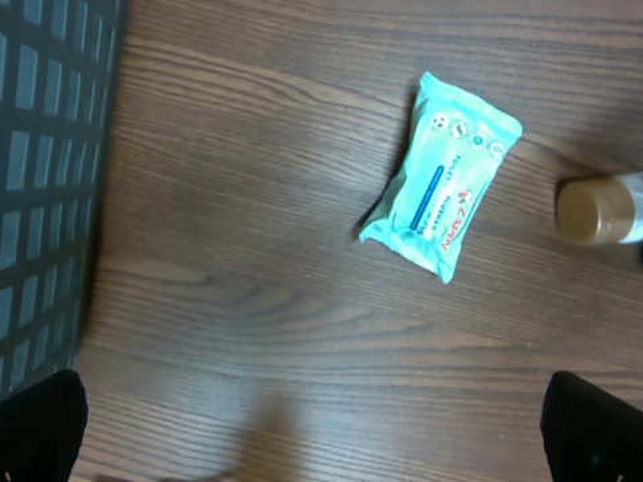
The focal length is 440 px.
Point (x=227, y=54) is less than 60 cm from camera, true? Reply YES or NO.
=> YES.
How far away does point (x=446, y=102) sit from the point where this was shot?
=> Point (x=446, y=102) sits about 30.6 cm away.
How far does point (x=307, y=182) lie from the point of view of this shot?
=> 33.6 cm from the camera.
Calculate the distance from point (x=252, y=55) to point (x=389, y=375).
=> Straight line: 27.4 cm.
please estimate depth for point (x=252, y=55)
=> About 32.0 cm from the camera.
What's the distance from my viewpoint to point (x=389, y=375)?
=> About 36.2 cm from the camera.
